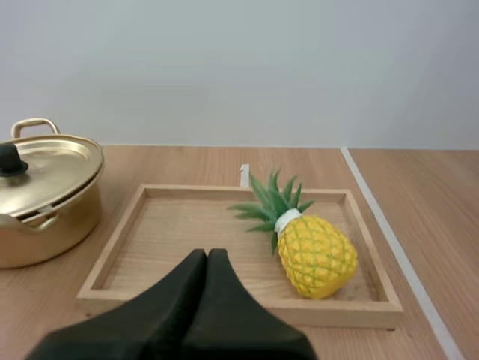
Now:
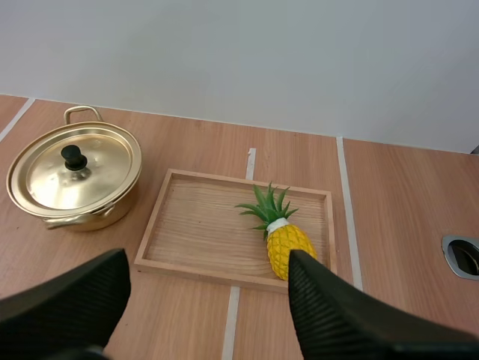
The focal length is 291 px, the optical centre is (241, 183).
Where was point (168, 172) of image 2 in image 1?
[139, 188]
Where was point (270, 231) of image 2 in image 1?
[280, 229]
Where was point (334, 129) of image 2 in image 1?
[337, 140]
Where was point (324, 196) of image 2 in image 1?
[343, 195]
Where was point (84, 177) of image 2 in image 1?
[17, 183]
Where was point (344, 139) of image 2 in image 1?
[350, 149]
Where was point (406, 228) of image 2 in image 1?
[460, 225]
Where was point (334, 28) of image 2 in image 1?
[317, 11]
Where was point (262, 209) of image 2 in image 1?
[265, 207]
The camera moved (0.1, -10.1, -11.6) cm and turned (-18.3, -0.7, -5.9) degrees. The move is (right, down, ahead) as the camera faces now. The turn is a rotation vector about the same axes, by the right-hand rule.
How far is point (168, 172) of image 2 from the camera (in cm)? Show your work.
Same point in image 1: (139, 188)
Lens distortion: small
With the camera's turn undone = (139, 188) rotated by (18.3, 0.7, 5.9) degrees = (143, 81)
Parallax in y = 81 − 172 = -91 px
Pixels from centre = 81 − 183 = -102 px
Depth = (focal length × move down − pixels from centre × move ahead) ÷ parallax = (291 × (-10.1) − (-102) × (-11.6)) ÷ (-91) = (-2939.1 − 1183.2) ÷ (-91) = -4122.3 ÷ (-91) = 45.3 cm
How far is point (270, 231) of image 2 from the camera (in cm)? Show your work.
Same point in image 1: (280, 229)
Lens distortion: small
With the camera's turn undone = (280, 229) rotated by (18.3, 0.7, 5.9) degrees = (283, 139)
Parallax in y = 139 − 231 = -92 px
Pixels from centre = 139 − 183 = -44 px
Depth = (focal length × move down − pixels from centre × move ahead) ÷ parallax = (291 × (-10.1) − (-44) × (-11.6)) ÷ (-92) = (-2939.1 − 510.4) ÷ (-92) = -3449.5 ÷ (-92) = 37.5 cm
